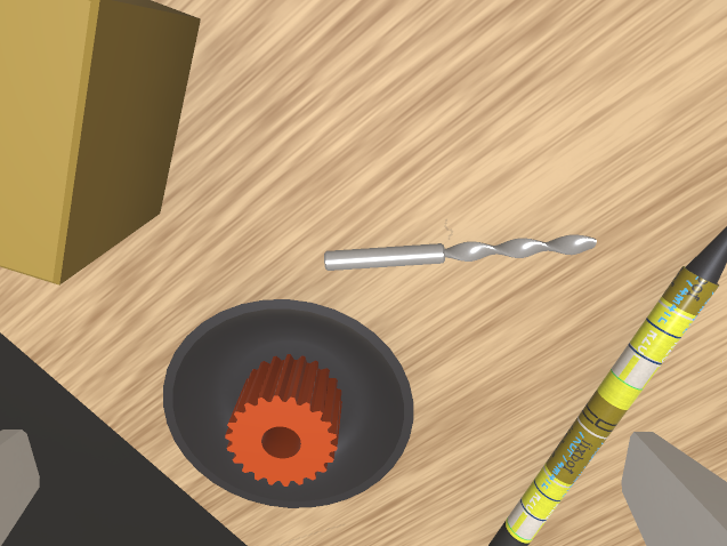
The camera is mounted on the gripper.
**Question:** need distance the block at pixel x=31, y=125 to the gear at pixel x=290, y=406
(in cm)
**Answer:** 9.2 cm

**Question:** Between the bowl at pixel x=296, y=332 and the surface at x=370, y=51, how far is it? (in cm)
**Answer:** 8.4 cm

**Question:** Please tell me the depth of the surface at x=198, y=226 as seen from the camera. (in cm)
**Answer:** 15.8 cm

**Question:** Between the pen at pixel x=621, y=386 and the surface at x=331, y=441, what's the distance? (in cm)
**Answer:** 9.0 cm

